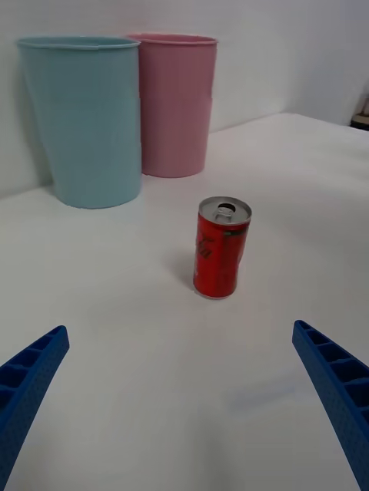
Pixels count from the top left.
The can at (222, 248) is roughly 5 cm across.
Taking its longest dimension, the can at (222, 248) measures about 11 cm.
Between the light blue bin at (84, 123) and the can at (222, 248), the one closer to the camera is the can.
